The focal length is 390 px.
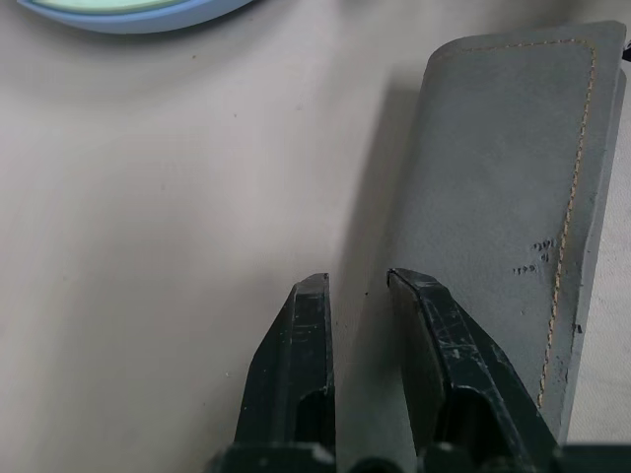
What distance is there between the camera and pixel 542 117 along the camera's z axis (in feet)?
0.370

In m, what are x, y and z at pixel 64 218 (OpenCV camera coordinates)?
(-0.109, -0.009, 0.167)

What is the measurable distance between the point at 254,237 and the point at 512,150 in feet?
0.314

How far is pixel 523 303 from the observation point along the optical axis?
0.099 m

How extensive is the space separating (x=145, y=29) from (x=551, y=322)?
0.619ft

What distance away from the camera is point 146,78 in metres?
0.174

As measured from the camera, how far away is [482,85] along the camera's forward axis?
0.402 feet

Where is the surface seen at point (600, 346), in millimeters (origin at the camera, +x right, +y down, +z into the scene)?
(93, 35, 126)

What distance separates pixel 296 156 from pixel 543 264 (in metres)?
0.099

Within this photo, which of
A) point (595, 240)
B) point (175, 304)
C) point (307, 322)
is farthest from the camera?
point (175, 304)

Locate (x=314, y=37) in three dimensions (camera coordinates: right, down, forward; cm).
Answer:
(-0.1, -8.8, 17.0)

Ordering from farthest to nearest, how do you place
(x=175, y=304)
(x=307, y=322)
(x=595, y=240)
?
(x=175, y=304) > (x=595, y=240) > (x=307, y=322)

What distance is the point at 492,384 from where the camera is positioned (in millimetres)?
62

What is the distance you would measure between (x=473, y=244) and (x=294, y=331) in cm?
6.2

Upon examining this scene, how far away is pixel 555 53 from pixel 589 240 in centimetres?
6.1

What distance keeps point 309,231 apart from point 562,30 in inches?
4.17

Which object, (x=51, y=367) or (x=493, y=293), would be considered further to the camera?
(x=51, y=367)

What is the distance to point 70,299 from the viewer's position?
0.161m

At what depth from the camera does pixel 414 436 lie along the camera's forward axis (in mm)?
77

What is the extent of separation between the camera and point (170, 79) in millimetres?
173

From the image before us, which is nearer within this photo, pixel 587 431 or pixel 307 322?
pixel 307 322

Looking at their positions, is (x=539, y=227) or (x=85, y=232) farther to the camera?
(x=85, y=232)

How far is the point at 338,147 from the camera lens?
160 millimetres
